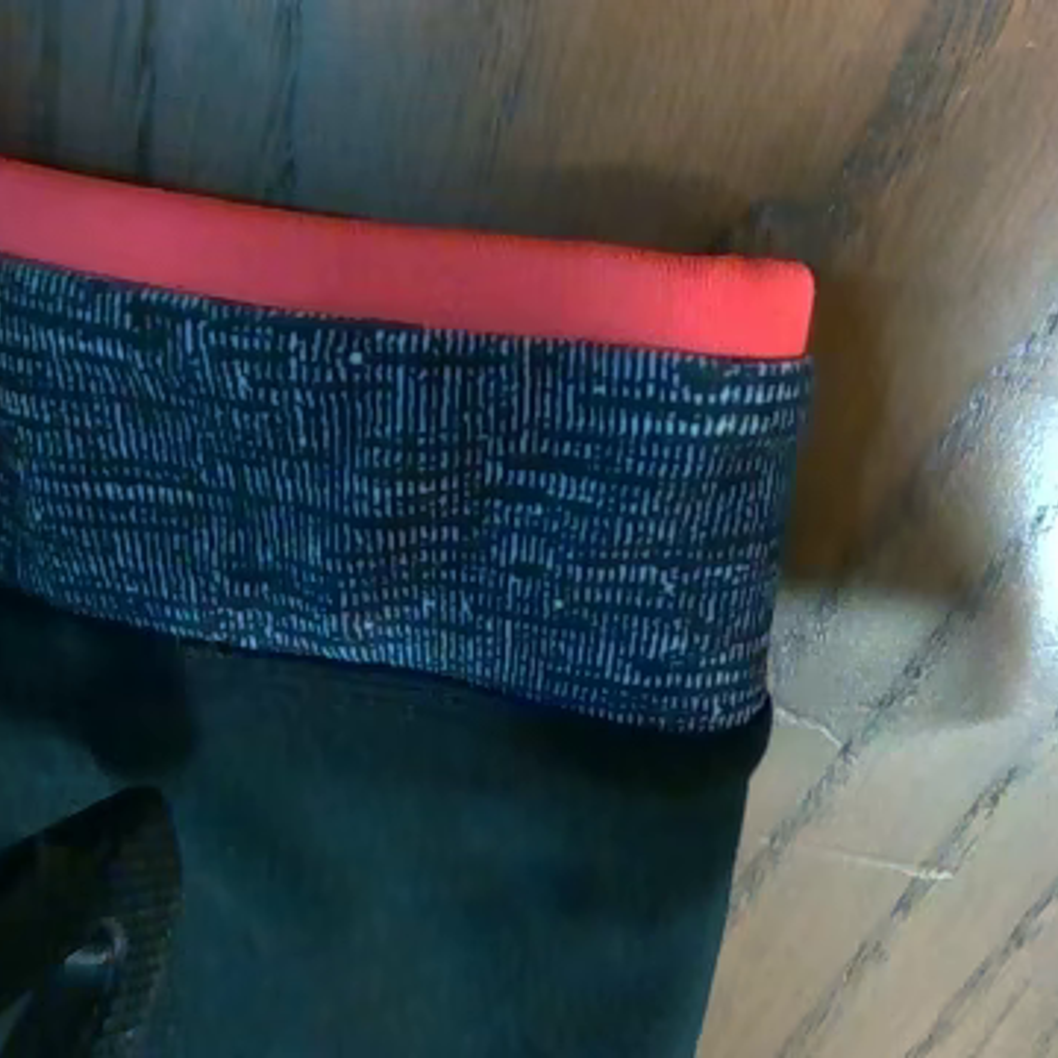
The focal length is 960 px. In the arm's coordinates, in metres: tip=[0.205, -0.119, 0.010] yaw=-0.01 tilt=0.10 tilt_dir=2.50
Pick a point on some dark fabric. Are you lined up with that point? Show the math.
Dark fabric: pixel (474, 509)
Going straight down, the gripper lands at: (653, 803)
Error right in the image ≈ -0.016 m
Error up in the image ≈ 0.036 m
Image right, in the arm's axes = (cos(yaw), sin(yaw)) = (cos(-0.01), sin(-0.01)) = (1.000, -0.010)
Image up, in the arm's axes = (-sin(yaw), cos(yaw)) = (0.010, 1.000)
Move = error right * image right + error up * image up = -0.016 * (1.000, -0.010) + 0.036 * (0.010, 1.000) = (-0.016, 0.036) m
Target = tip + move = (0.205, -0.119) + (-0.016, 0.036) = (0.189, -0.083) m
Distance to move = sqrt((-0.016)^2 + 0.036^2) = 0.039 m
Lined up (within 0.02 m)? 0.039 >= 0.02, so no
